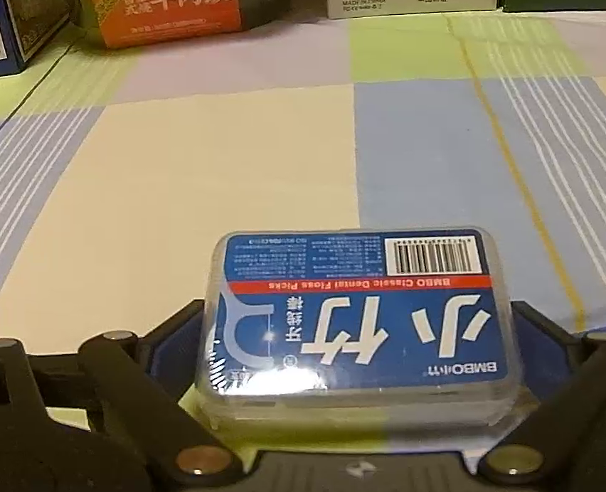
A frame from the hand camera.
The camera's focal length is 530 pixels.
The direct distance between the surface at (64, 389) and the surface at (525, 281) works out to 14.8 centimeters.
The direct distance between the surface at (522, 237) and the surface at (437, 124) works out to 8.2 centimeters.
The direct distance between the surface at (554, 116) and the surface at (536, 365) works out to 17.5 centimeters.
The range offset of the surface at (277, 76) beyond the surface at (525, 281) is 12.0 centimeters.
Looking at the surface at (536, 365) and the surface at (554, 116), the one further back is the surface at (554, 116).
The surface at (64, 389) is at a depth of 9.2 centimeters.
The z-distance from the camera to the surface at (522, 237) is 18.8 centimeters.
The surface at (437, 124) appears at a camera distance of 24.5 centimeters.
